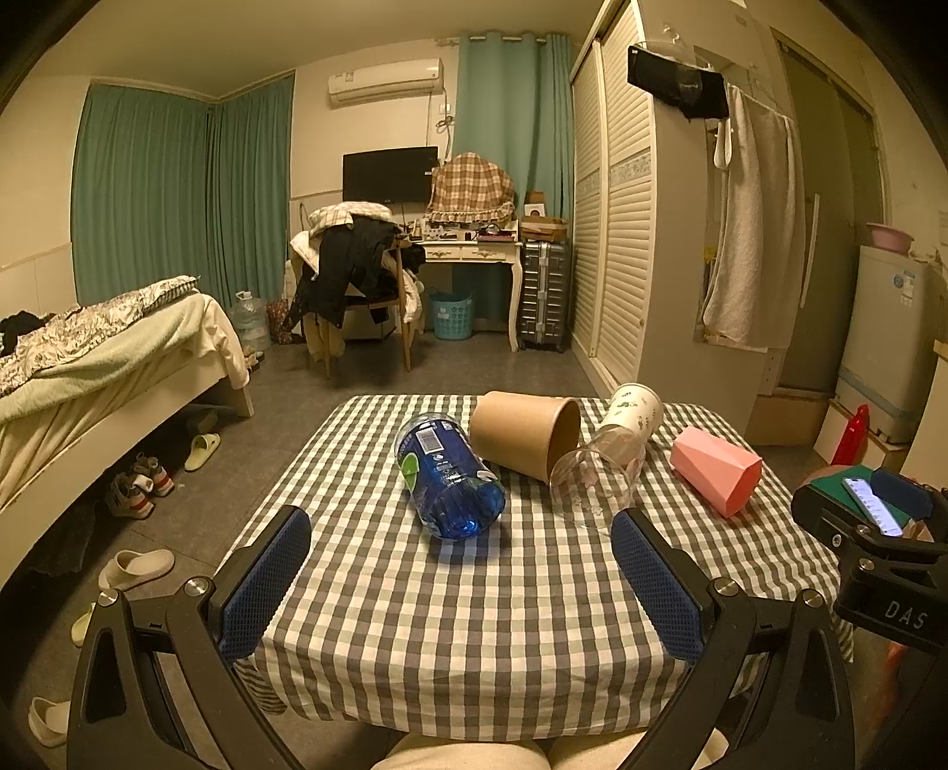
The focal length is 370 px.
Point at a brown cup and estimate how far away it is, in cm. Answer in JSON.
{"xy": [518, 431], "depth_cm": 31.9}
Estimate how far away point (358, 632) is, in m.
0.200
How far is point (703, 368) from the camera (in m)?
1.109
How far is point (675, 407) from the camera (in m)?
0.476
